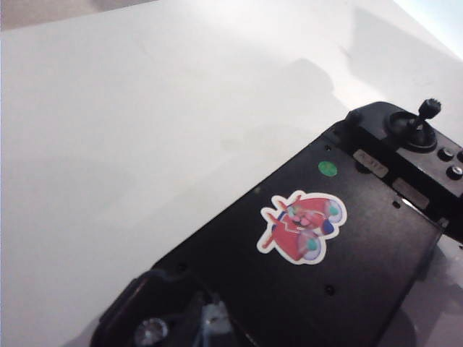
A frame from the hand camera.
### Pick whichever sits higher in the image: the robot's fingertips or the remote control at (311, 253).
the remote control at (311, 253)

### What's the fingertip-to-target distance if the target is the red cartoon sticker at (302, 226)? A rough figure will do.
approx. 0.07 m

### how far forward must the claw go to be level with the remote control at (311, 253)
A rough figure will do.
approx. 0.05 m

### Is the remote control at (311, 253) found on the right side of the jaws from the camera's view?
yes

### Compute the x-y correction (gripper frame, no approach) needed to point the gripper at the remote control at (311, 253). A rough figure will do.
right 0.04 m; down 0.02 m

